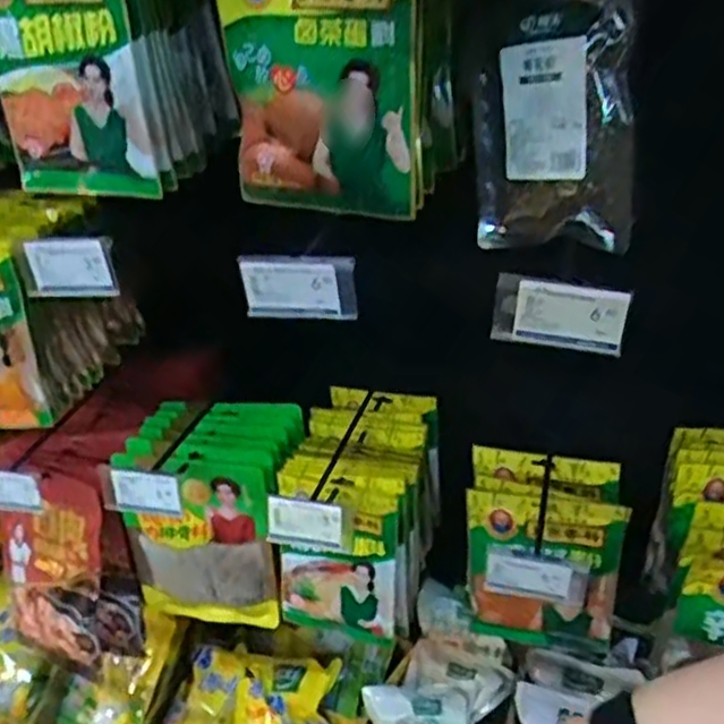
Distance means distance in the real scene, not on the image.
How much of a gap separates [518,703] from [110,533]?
1.783 feet

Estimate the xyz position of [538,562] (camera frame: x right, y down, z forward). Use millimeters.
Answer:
(143, 162, 621)

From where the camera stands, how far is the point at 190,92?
25.85 inches

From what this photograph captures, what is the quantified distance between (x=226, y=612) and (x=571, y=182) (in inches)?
24.09

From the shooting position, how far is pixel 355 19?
0.530 metres

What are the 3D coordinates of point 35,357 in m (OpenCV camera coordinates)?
(-0.306, -0.003, 0.749)

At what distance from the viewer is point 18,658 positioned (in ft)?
3.608

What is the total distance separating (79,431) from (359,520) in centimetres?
37.5

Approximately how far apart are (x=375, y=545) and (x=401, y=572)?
42mm

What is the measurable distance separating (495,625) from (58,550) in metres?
0.487

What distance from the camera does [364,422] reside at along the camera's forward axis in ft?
2.793

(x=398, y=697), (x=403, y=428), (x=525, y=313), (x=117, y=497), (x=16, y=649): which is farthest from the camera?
(x=16, y=649)

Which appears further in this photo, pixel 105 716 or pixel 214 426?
pixel 105 716

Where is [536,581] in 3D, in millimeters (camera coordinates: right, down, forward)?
(143, 180, 627)

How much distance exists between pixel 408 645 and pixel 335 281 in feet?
2.219

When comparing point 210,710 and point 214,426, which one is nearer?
point 214,426

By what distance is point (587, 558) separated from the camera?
749 mm

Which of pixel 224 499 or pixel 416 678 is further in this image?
pixel 416 678

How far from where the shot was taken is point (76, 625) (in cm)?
86.7

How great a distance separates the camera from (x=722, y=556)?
0.674m

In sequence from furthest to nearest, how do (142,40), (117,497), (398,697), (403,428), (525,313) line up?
1. (398,697)
2. (403,428)
3. (117,497)
4. (142,40)
5. (525,313)

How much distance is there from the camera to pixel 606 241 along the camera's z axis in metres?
0.560

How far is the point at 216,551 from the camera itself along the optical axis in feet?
2.728
